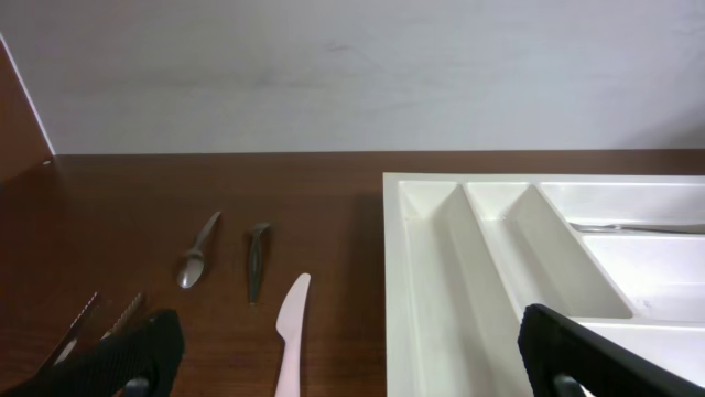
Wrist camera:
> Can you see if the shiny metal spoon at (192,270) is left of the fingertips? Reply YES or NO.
YES
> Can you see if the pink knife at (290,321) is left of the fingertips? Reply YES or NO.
YES
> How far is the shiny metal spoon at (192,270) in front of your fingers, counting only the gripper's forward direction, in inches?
About 8.5 in.
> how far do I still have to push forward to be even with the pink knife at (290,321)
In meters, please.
Roughly 0.157 m.
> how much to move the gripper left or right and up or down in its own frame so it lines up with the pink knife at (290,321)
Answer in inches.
Left 2.1 in / down 6.1 in.
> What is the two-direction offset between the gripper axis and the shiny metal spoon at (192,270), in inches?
Left 6.3 in / down 5.8 in.
